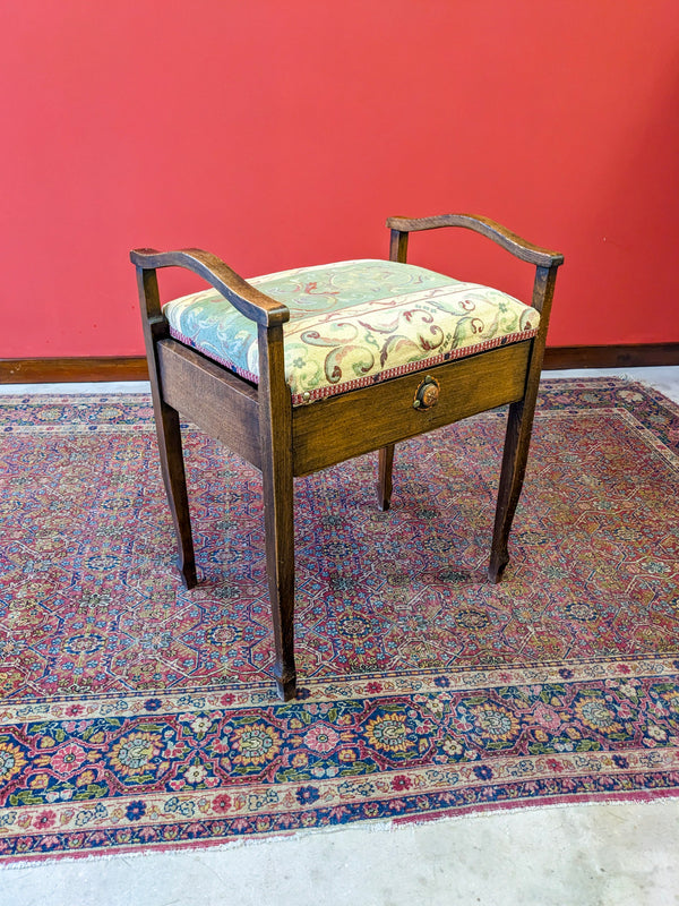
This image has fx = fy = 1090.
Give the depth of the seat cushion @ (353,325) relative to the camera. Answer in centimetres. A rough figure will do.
163 centimetres

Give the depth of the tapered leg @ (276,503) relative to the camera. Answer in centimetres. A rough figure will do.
162 centimetres

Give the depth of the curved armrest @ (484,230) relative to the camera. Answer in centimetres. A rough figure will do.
190 centimetres

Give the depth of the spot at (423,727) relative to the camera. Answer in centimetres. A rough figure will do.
173 centimetres

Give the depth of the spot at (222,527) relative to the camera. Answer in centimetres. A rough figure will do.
224 centimetres

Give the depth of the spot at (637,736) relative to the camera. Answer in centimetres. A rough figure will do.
173 centimetres

